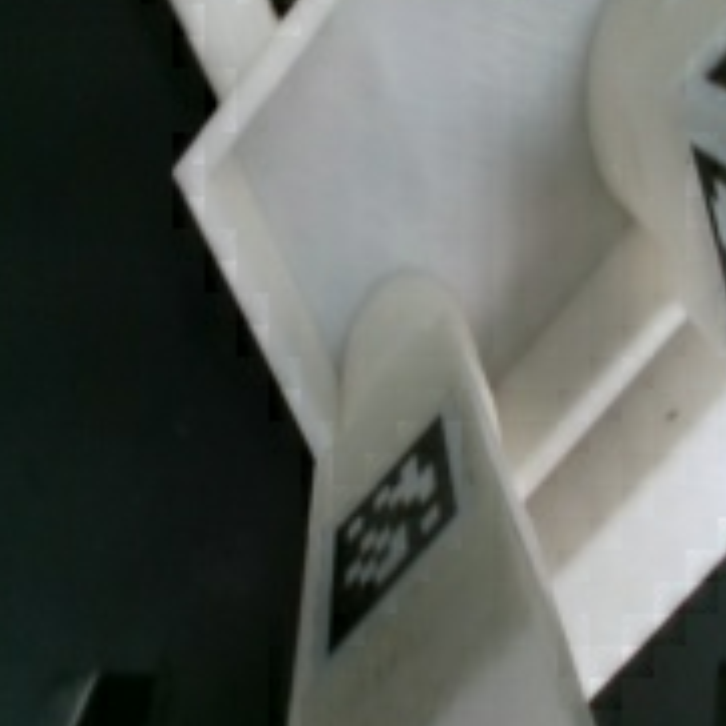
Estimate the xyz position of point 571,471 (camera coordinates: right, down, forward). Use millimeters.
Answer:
(51, 15, 152)

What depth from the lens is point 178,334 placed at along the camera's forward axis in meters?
0.15

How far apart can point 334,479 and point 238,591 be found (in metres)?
0.06

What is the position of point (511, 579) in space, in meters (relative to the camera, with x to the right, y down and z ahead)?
(0.016, 0.013, 0.069)

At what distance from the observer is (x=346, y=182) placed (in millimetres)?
147

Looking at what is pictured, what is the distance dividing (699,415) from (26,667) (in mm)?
168

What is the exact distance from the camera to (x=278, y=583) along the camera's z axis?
0.547 ft

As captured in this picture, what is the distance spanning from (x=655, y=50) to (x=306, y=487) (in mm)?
97

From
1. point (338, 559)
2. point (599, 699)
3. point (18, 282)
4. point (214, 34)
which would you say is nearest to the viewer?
point (338, 559)

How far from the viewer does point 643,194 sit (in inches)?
4.97

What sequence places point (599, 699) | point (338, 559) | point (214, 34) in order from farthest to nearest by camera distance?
point (599, 699)
point (214, 34)
point (338, 559)

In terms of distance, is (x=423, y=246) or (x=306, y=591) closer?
(x=306, y=591)

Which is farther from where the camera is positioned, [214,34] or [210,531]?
[210,531]

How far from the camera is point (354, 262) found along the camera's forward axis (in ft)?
0.49

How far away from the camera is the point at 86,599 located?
0.17 meters

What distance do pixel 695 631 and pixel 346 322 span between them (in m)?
0.11

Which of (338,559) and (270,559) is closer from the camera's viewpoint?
(338,559)

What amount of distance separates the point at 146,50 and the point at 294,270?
41 millimetres

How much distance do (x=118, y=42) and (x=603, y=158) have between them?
10.8 centimetres

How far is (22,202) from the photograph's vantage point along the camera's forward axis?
0.14 meters

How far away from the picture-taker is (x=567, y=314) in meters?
0.15

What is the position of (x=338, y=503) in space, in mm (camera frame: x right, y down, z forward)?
(-4, 14, 111)

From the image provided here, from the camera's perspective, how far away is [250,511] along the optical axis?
162mm
